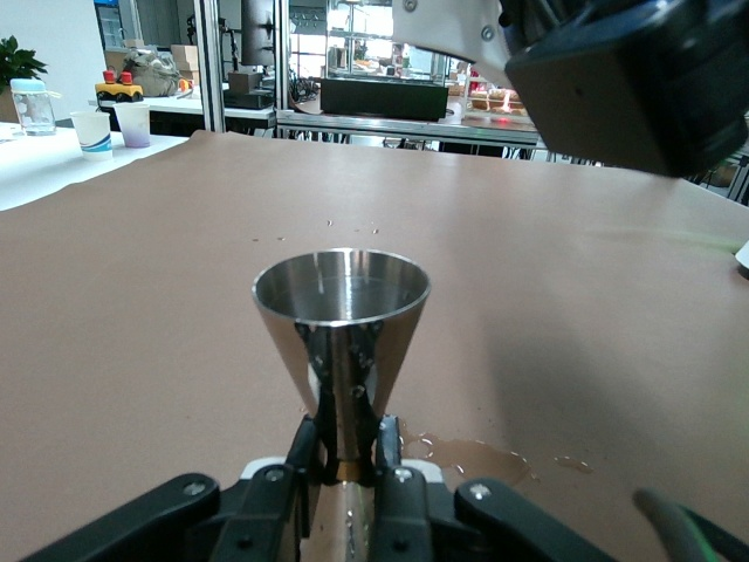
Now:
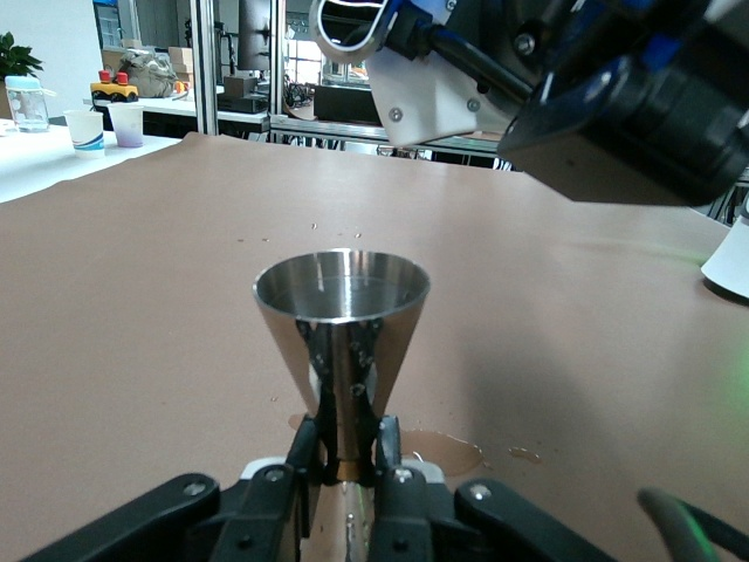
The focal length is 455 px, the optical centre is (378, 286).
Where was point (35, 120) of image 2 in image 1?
[42, 122]
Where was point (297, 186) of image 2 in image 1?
[309, 182]
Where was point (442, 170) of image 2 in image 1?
[453, 160]
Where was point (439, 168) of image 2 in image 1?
[449, 158]
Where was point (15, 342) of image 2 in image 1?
[30, 355]
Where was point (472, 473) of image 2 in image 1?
[518, 486]
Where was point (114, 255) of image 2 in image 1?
[127, 260]
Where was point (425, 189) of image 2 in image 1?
[439, 181]
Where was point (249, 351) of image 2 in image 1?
[273, 358]
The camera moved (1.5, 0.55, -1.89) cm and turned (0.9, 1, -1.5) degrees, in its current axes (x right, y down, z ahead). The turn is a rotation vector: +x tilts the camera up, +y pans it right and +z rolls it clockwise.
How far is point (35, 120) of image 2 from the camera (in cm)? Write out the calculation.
Same point in image 1: (42, 122)
Lens distortion: small
Corrected for the turn = (42, 122) rotated by (-0.9, -1, 1.5) degrees = (36, 119)
Disparity in x = 36 - 35 = 1 px, too small to triangulate
Depth ~ 108.1 cm
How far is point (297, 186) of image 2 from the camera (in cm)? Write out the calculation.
Same point in image 1: (309, 182)
Lens distortion: small
Corrected for the turn = (309, 182) rotated by (-0.9, -1, 1.5) degrees = (304, 187)
Disparity in x = 304 - 297 = 7 px, too small to triangulate
Depth ~ 82.4 cm
